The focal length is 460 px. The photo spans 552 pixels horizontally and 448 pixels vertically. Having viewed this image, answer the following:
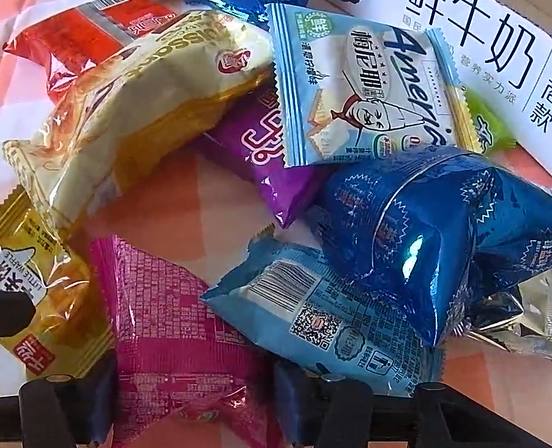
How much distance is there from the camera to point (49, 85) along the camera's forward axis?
20.8cm

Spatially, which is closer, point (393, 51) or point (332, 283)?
point (332, 283)

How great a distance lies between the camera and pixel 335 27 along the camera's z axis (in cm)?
17.5

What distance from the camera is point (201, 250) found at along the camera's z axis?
0.187m

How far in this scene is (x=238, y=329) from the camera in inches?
4.69

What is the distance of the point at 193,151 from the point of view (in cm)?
21.2

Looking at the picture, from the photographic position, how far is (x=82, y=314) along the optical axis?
15.0cm

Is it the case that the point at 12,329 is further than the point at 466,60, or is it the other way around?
the point at 466,60

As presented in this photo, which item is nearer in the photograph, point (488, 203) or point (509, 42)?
point (488, 203)

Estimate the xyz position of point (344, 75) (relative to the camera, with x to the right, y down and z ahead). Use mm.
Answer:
(28, -57, 169)

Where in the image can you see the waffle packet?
[37,297]

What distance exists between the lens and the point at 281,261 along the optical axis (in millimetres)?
140

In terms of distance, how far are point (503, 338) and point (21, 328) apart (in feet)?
0.567

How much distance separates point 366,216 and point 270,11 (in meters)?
0.094

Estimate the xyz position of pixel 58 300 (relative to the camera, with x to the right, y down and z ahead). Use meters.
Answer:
(-0.079, 0.028, 0.151)

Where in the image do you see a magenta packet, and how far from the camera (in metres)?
(190, 352), 0.114 metres

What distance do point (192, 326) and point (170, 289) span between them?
0.012m

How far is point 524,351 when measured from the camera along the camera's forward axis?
0.153 m

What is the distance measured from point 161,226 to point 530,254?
0.144m
